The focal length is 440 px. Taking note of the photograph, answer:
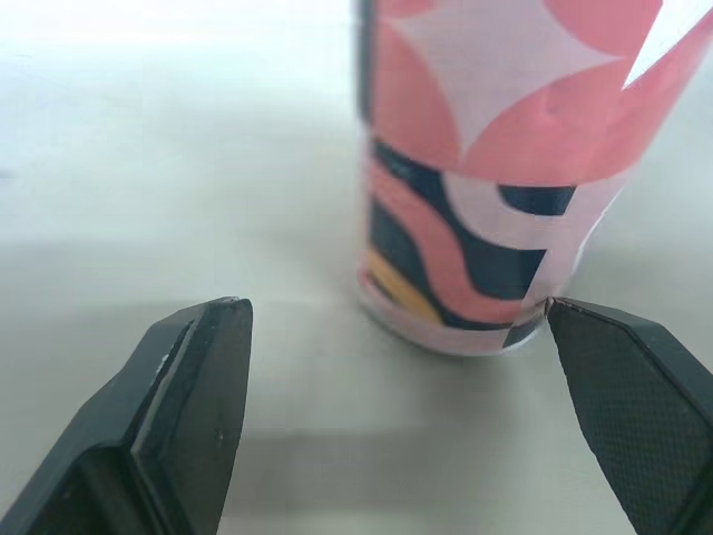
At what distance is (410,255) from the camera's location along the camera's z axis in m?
0.087

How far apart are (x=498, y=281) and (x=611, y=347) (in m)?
0.023

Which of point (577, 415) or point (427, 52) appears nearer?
point (427, 52)

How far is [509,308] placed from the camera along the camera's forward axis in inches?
3.61

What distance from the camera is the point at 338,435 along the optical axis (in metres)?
0.094

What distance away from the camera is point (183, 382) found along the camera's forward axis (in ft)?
0.206

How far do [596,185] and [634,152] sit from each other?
0.013 m

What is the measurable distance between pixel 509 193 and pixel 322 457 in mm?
64

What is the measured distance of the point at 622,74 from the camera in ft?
0.204

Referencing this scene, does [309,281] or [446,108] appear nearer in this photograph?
[446,108]

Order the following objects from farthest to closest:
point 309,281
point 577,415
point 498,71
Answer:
point 309,281
point 577,415
point 498,71

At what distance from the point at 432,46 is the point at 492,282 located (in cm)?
4.5

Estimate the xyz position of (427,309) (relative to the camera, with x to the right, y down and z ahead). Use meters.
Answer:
(0.015, 0.009, 0.094)

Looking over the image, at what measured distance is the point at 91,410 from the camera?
0.058m

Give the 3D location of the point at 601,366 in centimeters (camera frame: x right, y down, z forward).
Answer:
(4.4, 1.8, 8.0)

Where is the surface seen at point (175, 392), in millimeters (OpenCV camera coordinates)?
(-26, 18, 61)

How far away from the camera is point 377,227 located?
0.089 m

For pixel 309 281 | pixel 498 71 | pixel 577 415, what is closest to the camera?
pixel 498 71

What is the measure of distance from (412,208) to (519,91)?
2.6cm

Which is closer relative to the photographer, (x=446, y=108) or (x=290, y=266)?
(x=446, y=108)

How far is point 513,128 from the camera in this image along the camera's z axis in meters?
0.066

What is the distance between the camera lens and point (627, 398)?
72mm

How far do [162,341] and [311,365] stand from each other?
0.044 m
